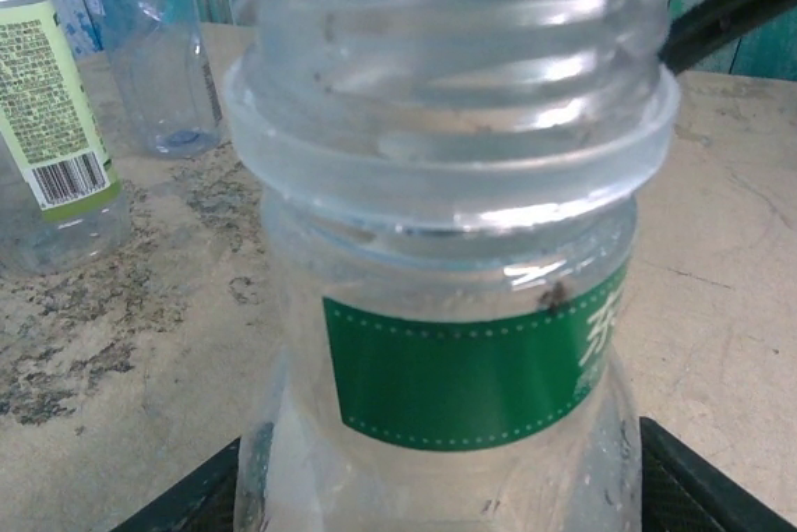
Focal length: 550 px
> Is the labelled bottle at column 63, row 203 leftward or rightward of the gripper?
Left.
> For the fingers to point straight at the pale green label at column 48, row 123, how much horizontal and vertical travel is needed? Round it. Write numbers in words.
Left seventeen centimetres, then up two centimetres.
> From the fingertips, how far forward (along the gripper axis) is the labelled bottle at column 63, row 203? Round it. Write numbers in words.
Sixteen centimetres.
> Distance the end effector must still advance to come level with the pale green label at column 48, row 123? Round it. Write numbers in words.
Sixteen centimetres.
